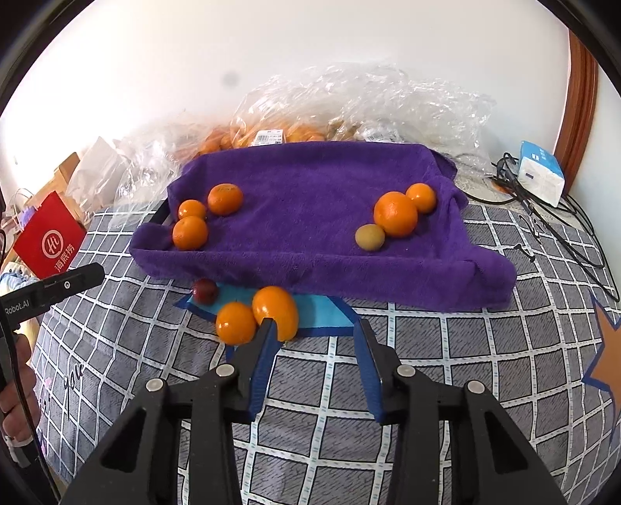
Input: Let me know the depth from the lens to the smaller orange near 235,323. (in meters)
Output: ~0.156 m
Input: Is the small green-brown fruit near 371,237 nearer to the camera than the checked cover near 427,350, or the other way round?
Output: the checked cover
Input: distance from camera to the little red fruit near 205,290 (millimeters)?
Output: ~188 mm
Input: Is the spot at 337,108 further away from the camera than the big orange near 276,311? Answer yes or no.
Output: yes
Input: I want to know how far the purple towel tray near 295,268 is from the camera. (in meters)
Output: ~0.174 m
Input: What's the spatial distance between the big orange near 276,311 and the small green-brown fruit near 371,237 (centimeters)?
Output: ~9.9 cm
